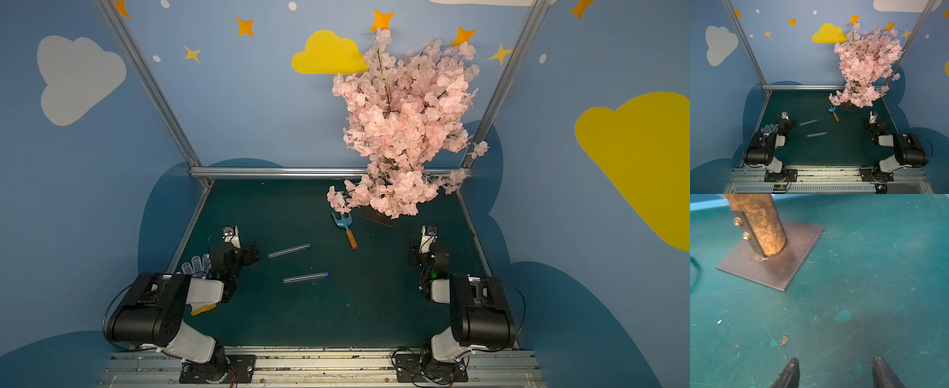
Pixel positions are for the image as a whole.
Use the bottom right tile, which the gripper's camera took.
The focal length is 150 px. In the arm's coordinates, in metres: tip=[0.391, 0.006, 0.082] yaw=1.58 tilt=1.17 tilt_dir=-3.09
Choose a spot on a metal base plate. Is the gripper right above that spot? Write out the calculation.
Metal base plate: pixel (774, 263)
Spot straight below the gripper: (839, 386)
Error right in the picture ≈ -0.104 m
Error up in the picture ≈ 0.157 m
Picture right, in the arm's axes = (cos(yaw), sin(yaw)) = (cos(1.58), sin(1.58)) = (-0.009, 1.000)
Picture up, in the arm's axes = (-sin(yaw), cos(yaw)) = (-1.000, -0.009)
Move = error right · picture right + error up · picture up = -0.104 · (-0.009, 1.000) + 0.157 · (-1.000, -0.009) = (-0.156, -0.105) m
Goal = tip + move = (0.391, 0.006) + (-0.156, -0.105) = (0.235, -0.099) m
Length of the move = √((-0.156)² + (-0.105)²) = 0.188 m
Lined up (within 0.02 m)? 0.188 ≥ 0.02, so no
